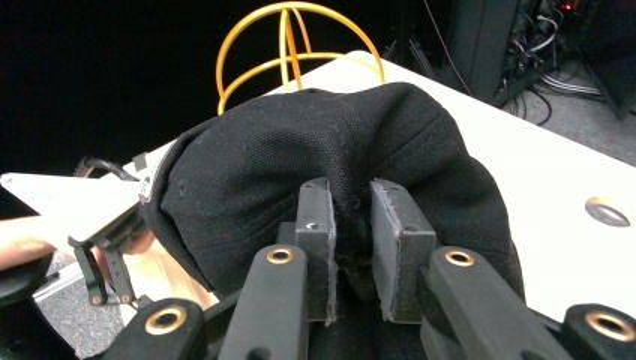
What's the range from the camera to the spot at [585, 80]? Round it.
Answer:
158 cm
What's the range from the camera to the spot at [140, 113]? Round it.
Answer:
116 cm
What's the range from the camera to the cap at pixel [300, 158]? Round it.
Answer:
11 cm
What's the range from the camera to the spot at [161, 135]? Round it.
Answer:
125 cm
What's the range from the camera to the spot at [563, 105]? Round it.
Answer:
150 cm
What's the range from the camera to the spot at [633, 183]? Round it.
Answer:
39 cm
